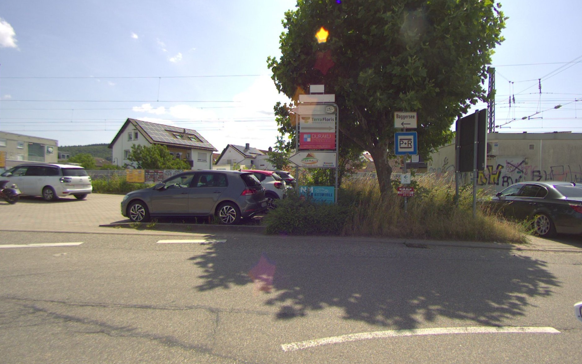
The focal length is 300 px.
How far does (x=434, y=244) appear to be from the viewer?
6.85 meters

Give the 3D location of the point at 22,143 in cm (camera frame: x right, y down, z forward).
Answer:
(-6351, -866, 7262)

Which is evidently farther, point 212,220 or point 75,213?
point 75,213

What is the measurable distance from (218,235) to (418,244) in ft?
15.2

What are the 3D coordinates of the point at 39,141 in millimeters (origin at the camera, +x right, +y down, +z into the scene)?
(-62858, -9711, 76660)

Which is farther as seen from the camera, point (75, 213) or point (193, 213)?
point (75, 213)

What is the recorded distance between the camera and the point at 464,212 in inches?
308

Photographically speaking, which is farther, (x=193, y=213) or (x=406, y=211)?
(x=406, y=211)

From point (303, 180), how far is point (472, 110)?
982cm

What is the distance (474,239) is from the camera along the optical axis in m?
7.18

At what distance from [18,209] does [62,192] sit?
3276 millimetres

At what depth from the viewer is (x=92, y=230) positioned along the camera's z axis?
7.45m

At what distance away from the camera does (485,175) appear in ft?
46.2

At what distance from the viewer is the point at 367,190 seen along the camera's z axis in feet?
33.7

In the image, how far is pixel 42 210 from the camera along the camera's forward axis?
10.8 m

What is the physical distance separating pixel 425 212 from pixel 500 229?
1.77 meters

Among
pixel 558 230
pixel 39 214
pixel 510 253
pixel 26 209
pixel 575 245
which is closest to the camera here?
pixel 510 253

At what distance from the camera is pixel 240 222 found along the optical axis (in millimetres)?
8500

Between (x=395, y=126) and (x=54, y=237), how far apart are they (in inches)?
335

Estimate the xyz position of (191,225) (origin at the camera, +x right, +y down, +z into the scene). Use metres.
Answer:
(-2.49, 1.05, 7.62)

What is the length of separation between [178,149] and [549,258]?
5080 cm

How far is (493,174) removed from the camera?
14044 mm

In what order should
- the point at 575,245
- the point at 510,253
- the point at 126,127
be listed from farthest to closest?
the point at 126,127 → the point at 575,245 → the point at 510,253
